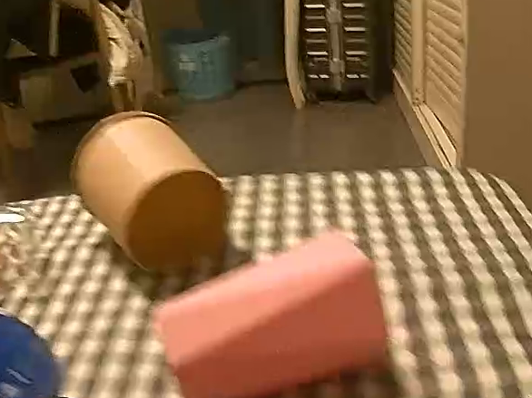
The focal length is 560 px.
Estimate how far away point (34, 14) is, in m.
1.319
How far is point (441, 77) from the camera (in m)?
1.539
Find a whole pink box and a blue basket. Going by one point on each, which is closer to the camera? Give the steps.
Whole pink box: at (288, 320), depth ≈ 23.3 cm
Blue basket: at (197, 58), depth ≈ 231.8 cm
Comparison: 23.3 < 231.8
Closer to the camera: whole pink box
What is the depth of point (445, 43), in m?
1.444
